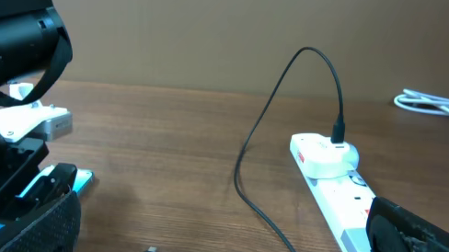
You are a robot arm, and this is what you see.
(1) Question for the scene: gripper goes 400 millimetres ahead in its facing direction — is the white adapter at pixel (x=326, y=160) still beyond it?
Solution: No.
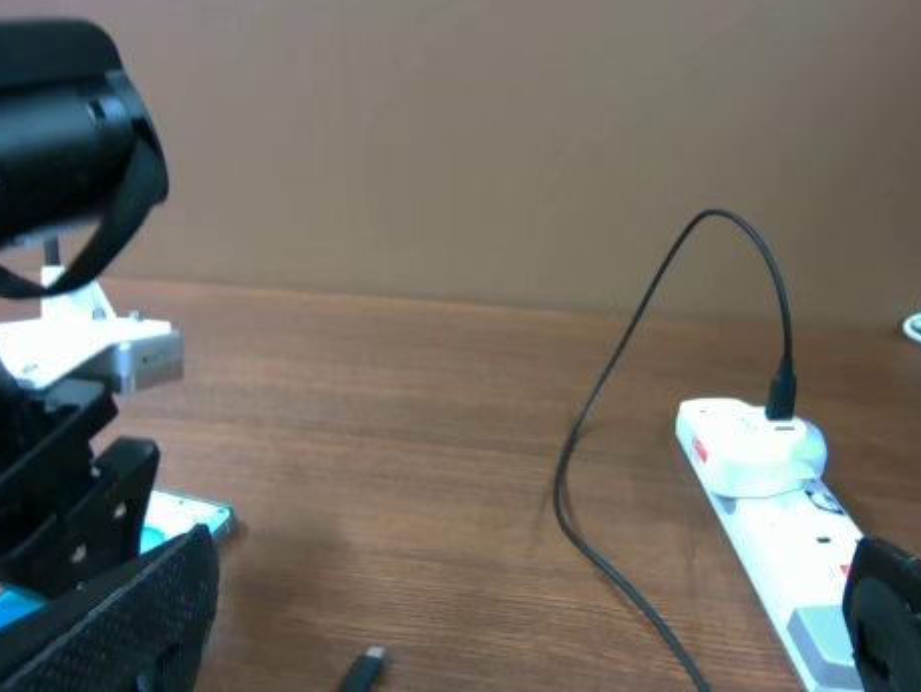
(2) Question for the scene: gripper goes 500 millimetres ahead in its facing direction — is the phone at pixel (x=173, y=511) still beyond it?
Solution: No.
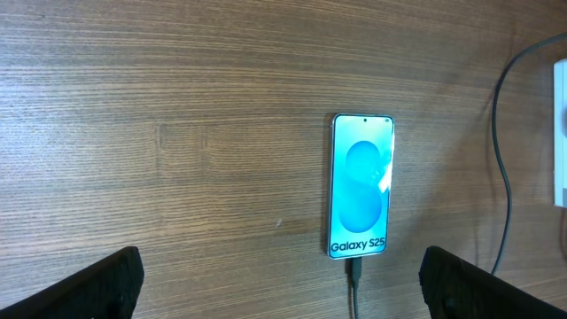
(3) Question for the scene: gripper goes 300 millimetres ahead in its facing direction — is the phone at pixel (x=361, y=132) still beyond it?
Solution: No.
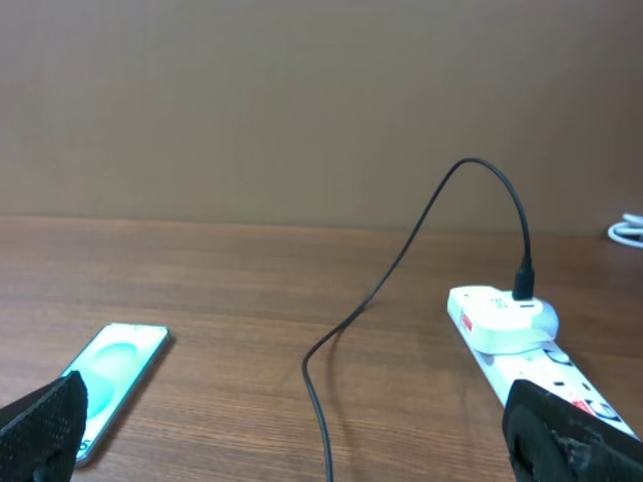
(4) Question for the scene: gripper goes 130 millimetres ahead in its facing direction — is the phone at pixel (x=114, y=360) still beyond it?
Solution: Yes.
